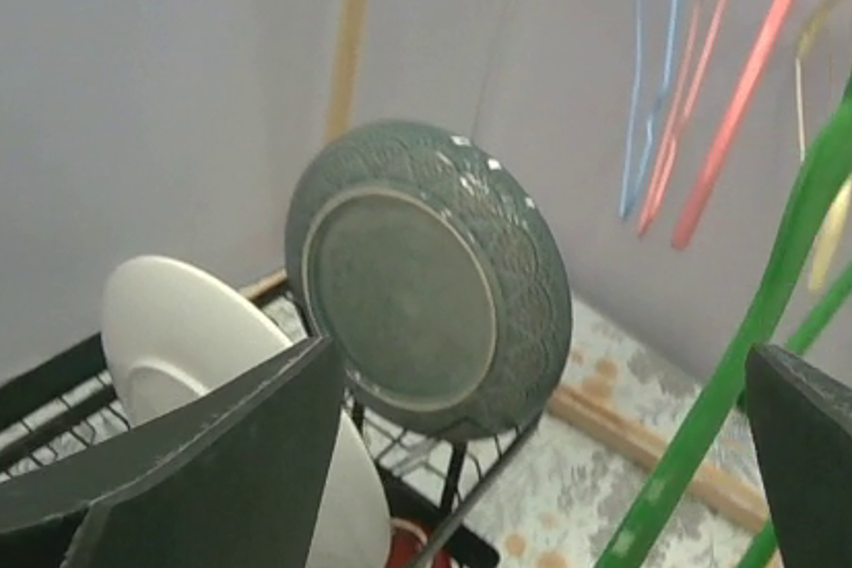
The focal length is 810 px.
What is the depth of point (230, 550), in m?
0.098
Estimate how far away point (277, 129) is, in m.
0.874
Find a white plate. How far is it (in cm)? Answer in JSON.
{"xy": [174, 345], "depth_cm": 36.1}
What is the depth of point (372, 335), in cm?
51.5
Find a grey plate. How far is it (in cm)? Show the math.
Location: (432, 284)
Opposite edges: (342, 134), (523, 427)
Span in the image = √((523 − 342)² + (427 − 134)²) = 344 px
Real span ≈ 21.1 cm
Depth = focal length × real span ÷ span in the image = 810 × 21.1 ÷ 344 = 49.7 cm
